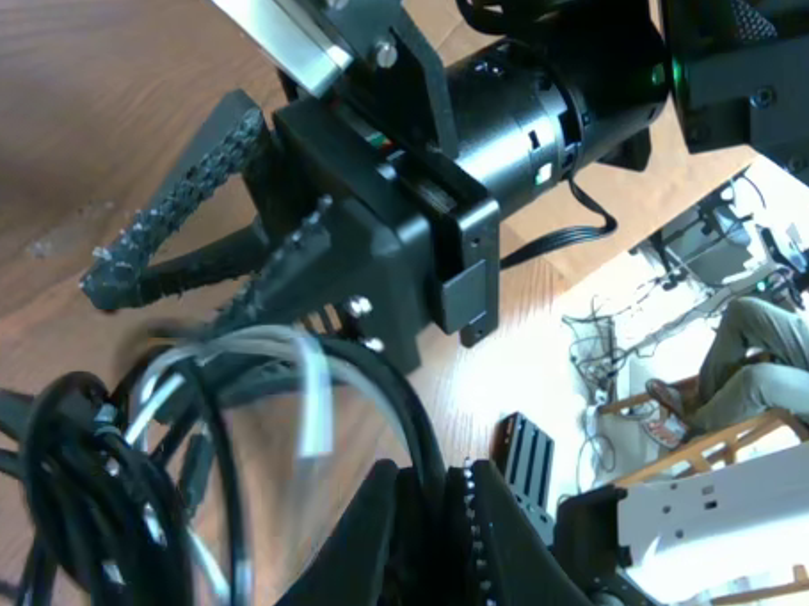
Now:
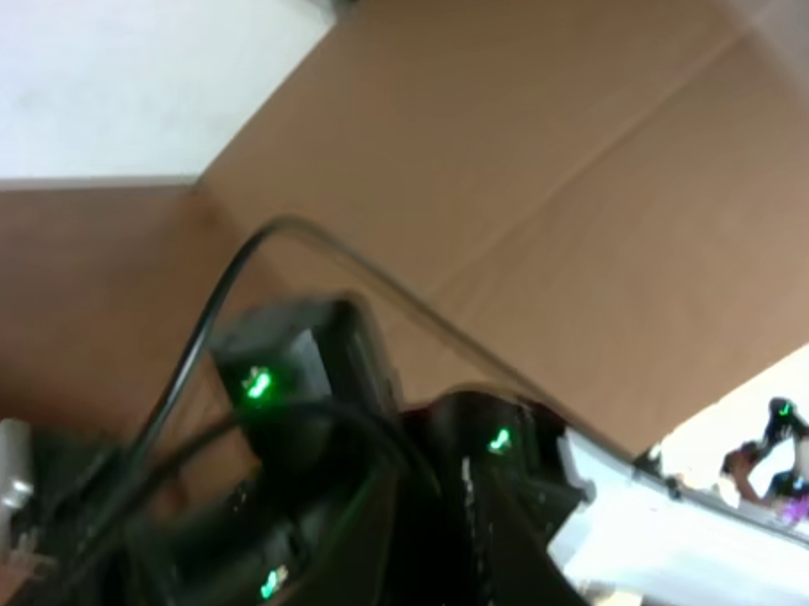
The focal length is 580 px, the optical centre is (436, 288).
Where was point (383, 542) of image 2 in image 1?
on the gripper
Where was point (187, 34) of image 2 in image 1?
out of view
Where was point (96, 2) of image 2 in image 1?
out of view
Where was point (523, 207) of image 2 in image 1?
out of view
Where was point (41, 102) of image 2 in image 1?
out of view
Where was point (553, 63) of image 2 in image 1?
out of view
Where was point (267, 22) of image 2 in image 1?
out of view
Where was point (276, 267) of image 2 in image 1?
hidden
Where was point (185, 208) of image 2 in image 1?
out of view
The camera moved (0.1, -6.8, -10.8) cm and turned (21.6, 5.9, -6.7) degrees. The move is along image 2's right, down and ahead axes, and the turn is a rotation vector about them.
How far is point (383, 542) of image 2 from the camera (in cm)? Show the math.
Match in image 1: it moves with the camera, so can't triangulate
Estimated depth ≈ 6.9 cm
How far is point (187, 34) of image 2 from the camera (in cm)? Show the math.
Match in image 1: out of view, so can't triangulate
Estimated depth ≈ 65.9 cm
